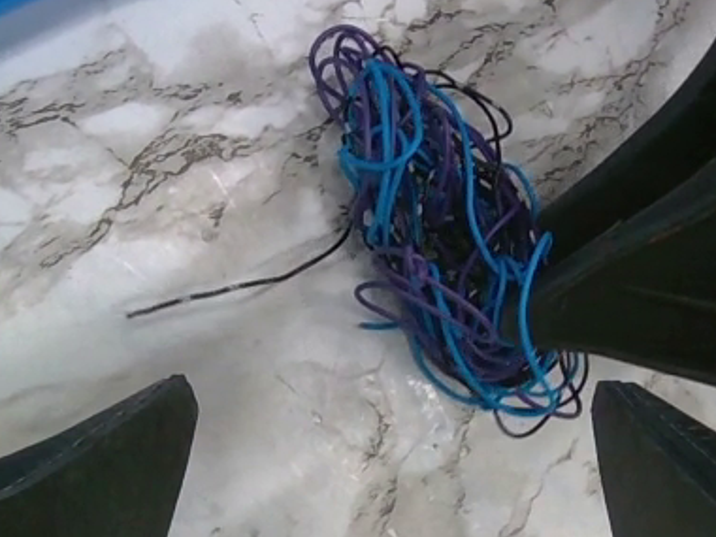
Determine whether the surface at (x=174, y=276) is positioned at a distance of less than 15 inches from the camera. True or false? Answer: True.
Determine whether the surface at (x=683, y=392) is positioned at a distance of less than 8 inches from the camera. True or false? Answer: False.
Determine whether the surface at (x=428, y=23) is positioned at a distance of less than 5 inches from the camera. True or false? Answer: False.
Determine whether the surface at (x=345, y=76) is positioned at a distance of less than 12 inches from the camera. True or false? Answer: True.
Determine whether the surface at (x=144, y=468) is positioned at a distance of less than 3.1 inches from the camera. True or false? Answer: False.
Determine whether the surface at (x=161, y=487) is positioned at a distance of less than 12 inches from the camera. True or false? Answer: True.
